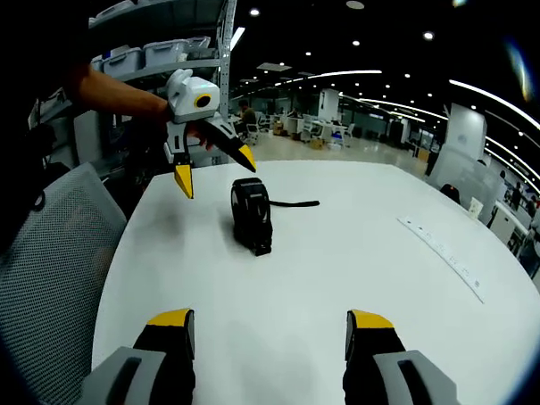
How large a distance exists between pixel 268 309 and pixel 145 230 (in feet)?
0.868

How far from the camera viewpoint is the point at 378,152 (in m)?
4.262

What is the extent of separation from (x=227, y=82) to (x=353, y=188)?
875mm

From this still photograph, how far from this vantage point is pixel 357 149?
4.400m

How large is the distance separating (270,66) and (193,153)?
17.090 feet

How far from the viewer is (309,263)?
0.250 metres

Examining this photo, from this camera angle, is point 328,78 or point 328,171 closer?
point 328,171

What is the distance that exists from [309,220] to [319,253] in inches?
3.51

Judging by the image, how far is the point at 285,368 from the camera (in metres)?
0.123

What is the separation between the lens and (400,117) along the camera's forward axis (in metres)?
4.578

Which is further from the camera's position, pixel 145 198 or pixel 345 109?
pixel 345 109

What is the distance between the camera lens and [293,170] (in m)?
0.609

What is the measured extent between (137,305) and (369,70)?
18.861 feet

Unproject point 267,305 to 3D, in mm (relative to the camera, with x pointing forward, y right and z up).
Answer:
(188, -3, -114)

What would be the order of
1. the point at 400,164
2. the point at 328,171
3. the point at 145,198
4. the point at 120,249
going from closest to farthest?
the point at 120,249 → the point at 145,198 → the point at 328,171 → the point at 400,164

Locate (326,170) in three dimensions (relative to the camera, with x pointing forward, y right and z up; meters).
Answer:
(0.638, 0.196, 0.114)

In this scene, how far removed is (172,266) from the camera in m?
0.229

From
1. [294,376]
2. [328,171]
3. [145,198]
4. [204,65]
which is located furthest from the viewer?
[204,65]

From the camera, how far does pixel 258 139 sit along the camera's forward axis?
195.13 inches

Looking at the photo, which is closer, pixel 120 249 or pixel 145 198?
pixel 120 249

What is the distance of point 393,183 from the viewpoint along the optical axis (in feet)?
1.972

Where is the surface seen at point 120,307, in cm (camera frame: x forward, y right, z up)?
(15.2, -18.9, -12.5)

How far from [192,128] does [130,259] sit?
0.240 metres
